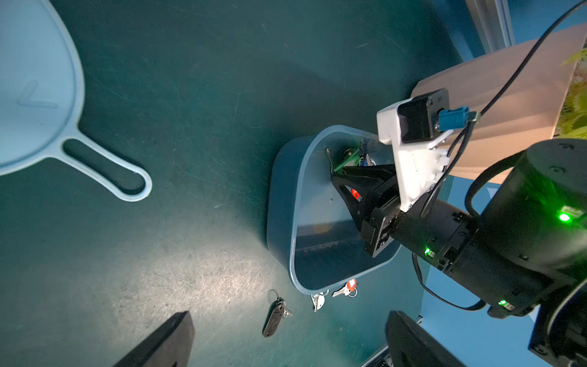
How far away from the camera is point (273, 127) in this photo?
22.2cm

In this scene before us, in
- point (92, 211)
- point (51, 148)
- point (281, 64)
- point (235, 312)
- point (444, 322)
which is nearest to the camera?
point (51, 148)

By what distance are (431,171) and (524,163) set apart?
0.193 ft

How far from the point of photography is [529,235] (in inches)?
5.53

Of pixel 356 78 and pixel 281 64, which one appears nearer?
pixel 281 64

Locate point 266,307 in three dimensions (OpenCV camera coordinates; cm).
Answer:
(-3.1, 13.8, 27.0)

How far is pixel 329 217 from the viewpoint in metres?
0.30

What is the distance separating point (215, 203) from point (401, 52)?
36.1cm

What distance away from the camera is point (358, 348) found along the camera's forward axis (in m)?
0.47

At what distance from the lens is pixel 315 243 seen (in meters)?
0.30

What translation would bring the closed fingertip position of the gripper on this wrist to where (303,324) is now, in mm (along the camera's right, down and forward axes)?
(21, 140, 230)

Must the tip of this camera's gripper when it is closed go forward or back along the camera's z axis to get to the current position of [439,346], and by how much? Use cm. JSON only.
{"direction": "back", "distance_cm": 3.0}

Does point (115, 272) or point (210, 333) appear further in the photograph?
point (210, 333)

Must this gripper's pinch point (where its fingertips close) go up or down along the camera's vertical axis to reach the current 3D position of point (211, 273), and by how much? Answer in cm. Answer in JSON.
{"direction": "down", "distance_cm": 2.5}

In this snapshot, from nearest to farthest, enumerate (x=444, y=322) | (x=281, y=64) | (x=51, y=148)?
(x=51, y=148) < (x=281, y=64) < (x=444, y=322)

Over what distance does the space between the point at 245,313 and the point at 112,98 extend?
23.6 cm

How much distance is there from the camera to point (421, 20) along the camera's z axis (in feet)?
1.14

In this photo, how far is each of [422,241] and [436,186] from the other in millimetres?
50

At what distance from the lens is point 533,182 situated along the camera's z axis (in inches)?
5.18

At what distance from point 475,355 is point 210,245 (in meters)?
0.86

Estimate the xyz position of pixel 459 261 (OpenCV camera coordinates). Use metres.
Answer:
(0.148, 0.054, 0.179)

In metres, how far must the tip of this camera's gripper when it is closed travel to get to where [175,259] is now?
0.14

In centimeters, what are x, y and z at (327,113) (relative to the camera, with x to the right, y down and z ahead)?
(4.8, -9.8, 26.3)

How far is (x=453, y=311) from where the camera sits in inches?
25.52

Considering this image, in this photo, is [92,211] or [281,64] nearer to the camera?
[92,211]

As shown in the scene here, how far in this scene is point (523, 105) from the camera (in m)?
0.24

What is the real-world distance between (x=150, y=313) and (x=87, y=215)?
0.317ft
